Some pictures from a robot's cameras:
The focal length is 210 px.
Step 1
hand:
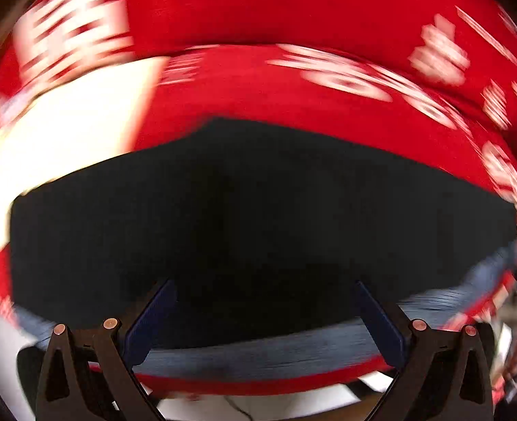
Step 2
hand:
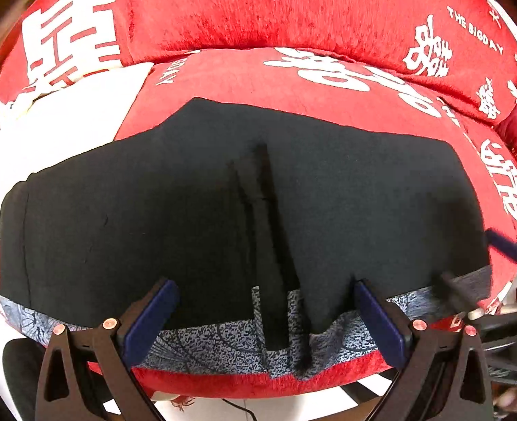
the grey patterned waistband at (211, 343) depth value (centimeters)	10
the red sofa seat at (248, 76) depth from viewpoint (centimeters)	25
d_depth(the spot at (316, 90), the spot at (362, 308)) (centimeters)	15
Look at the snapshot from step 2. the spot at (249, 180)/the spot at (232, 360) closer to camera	spot at (232, 360)
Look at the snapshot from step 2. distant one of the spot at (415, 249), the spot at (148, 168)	spot at (148, 168)
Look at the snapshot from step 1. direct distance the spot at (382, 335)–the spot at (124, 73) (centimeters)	46
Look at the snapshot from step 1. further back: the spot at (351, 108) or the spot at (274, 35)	spot at (274, 35)
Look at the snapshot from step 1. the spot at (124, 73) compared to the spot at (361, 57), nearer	spot at (124, 73)
